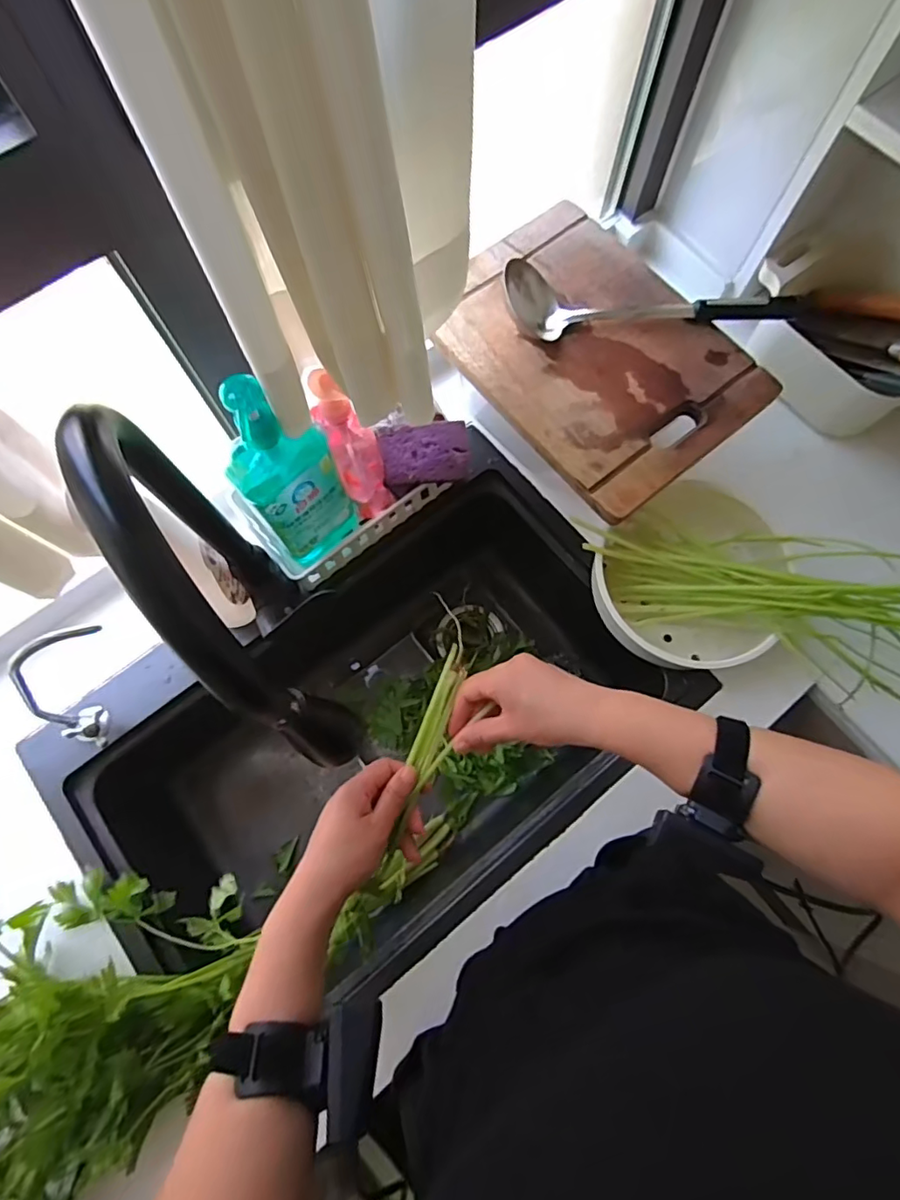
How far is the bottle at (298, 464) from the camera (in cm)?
56.9
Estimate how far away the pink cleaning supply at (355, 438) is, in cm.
60.3
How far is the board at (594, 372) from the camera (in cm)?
62.9
